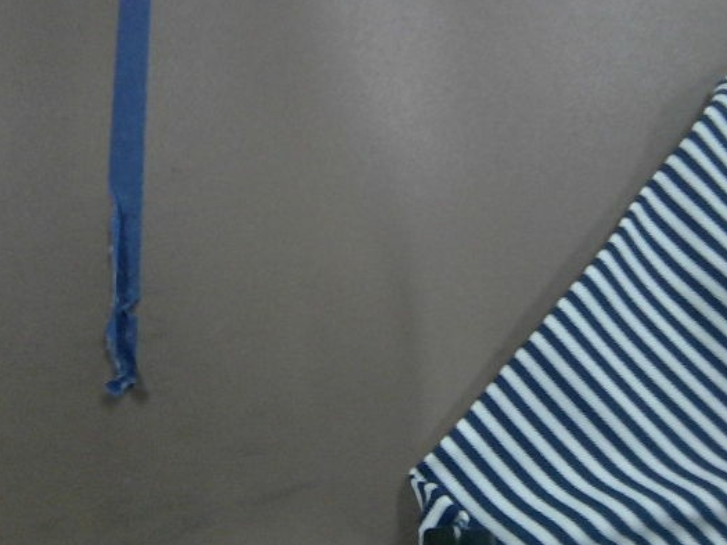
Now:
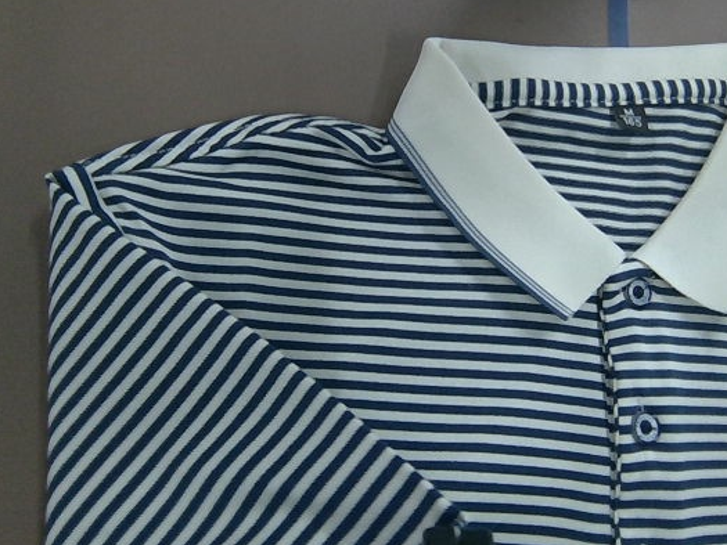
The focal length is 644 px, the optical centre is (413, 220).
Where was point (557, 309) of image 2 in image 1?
out of view
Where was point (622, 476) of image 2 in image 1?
out of view
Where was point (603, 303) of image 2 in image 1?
out of view
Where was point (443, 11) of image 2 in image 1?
out of view
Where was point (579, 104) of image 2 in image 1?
out of view
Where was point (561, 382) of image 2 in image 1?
out of view
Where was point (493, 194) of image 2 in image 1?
out of view
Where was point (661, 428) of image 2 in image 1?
out of view
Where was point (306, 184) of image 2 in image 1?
out of view
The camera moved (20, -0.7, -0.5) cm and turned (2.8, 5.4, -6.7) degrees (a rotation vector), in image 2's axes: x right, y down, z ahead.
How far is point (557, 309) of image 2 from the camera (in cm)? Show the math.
Same point in image 1: out of view, so can't triangulate
Depth by eye ≈ 23.5 cm
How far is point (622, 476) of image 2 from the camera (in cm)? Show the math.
Same point in image 1: out of view, so can't triangulate
Depth by eye ≈ 23.0 cm
